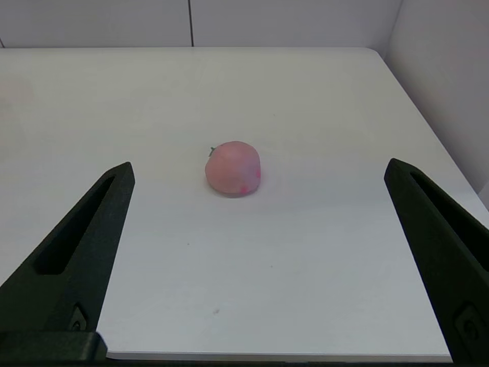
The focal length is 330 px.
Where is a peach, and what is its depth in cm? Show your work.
Position in the image: (233, 168)
Edge pixels: (205, 169), (261, 169)
Size in pixels = 261 - 205 = 56 px
True size ≈ 6.1 cm
Depth = focal length × true size / size in pixels = 330 × 6.1 / 56 = 35.9 cm
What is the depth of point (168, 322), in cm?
26.9
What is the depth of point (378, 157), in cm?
41.1
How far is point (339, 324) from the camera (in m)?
0.265
